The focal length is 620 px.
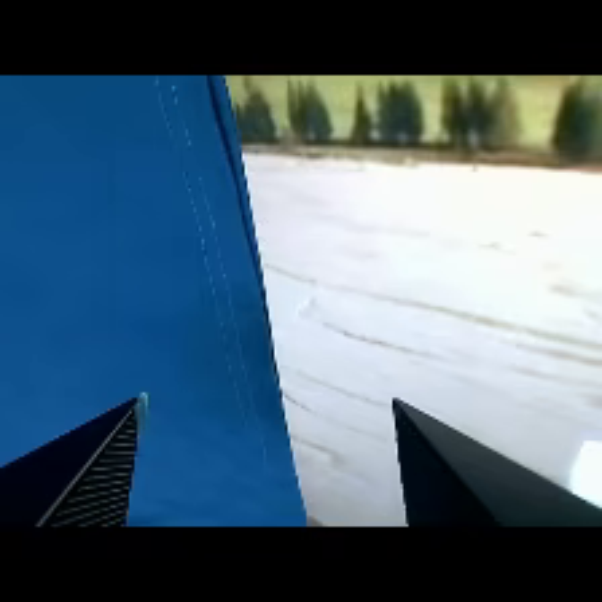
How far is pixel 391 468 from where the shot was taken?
268 mm
